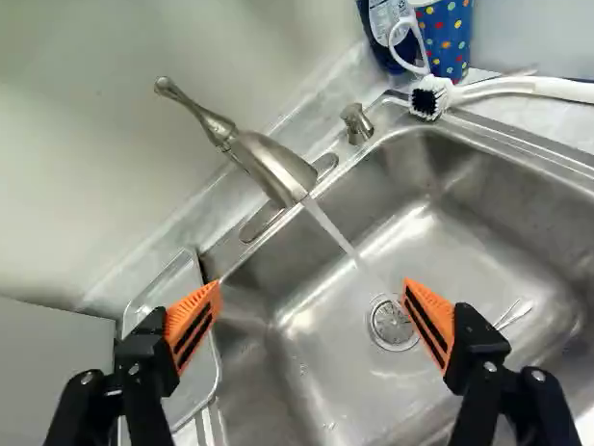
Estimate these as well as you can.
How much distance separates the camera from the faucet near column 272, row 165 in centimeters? Close to 21.5 centimetres.
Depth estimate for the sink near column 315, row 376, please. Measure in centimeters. It's roughly 48.8 centimetres from the lens.
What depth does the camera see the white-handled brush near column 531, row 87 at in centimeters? Looks like 30.3 centimetres.
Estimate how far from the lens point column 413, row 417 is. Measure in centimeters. It's roughly 36.4 centimetres from the lens.
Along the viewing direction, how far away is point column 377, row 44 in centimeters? 42.6 centimetres.
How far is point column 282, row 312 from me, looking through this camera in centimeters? I'd say 56.2 centimetres.
